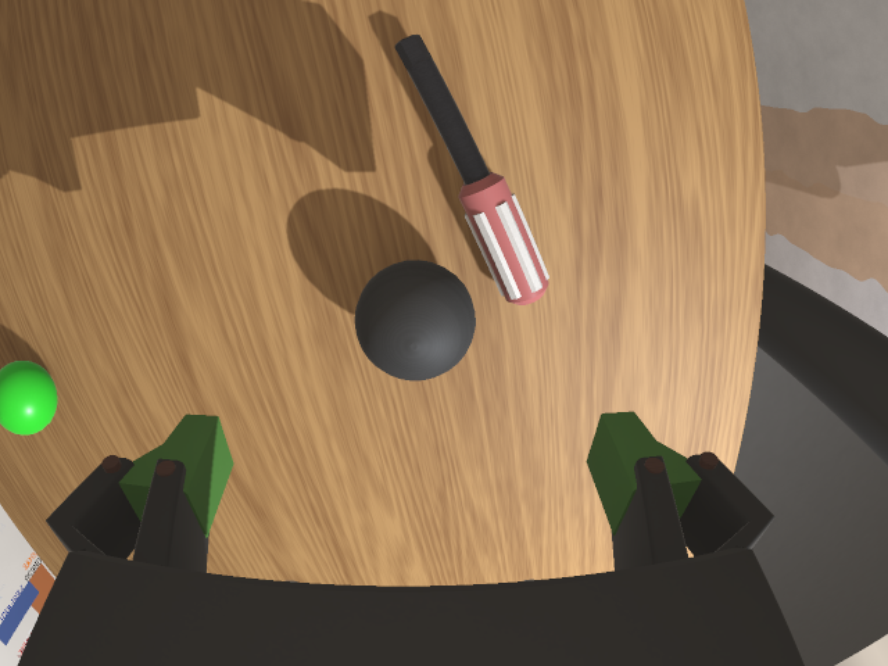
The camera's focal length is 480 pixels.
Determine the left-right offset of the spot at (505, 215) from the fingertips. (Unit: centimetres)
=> 3.2 cm right
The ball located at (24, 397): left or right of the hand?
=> left
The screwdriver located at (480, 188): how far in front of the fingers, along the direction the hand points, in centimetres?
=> 7.2 cm
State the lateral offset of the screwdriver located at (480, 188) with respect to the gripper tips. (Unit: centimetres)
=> 2.4 cm right
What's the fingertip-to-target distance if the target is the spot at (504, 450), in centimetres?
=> 11.6 cm
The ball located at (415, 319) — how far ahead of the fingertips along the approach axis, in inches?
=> 1.8 in
